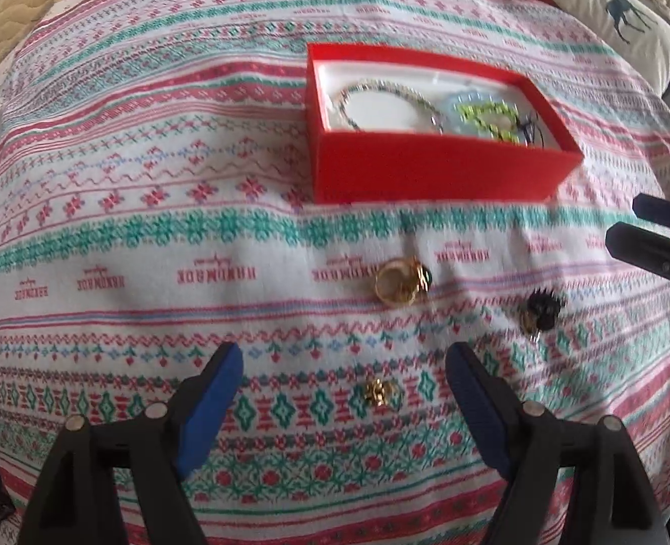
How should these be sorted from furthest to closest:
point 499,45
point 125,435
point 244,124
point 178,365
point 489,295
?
point 499,45
point 244,124
point 489,295
point 178,365
point 125,435

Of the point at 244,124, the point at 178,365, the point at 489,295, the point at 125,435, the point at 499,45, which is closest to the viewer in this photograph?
the point at 125,435

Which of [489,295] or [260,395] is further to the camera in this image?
[489,295]

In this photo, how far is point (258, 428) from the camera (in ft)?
0.404

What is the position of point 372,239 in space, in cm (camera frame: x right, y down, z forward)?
(2.0, -1.8, 16.6)

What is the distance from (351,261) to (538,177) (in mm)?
135

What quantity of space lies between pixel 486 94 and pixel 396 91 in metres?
0.068

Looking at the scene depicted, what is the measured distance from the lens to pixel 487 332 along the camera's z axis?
0.146 metres

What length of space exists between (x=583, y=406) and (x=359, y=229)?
0.577 ft

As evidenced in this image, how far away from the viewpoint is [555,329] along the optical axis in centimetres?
15.9

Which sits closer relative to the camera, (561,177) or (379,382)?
(379,382)

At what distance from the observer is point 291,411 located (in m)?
0.130

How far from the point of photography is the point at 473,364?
0.302ft

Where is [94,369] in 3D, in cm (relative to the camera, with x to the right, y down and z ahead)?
(-12.4, 5.0, 11.8)

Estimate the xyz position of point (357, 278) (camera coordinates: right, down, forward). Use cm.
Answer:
(1.2, 0.3, 16.1)

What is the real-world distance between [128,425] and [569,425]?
4.74 inches

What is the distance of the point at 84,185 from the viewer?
0.455 ft

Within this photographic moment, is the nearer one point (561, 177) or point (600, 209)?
point (561, 177)

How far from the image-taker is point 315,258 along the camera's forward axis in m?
0.163

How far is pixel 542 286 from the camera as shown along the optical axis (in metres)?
0.167

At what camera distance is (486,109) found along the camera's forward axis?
17.1cm

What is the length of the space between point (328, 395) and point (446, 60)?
8.79 inches

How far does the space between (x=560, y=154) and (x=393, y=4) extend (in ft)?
0.934
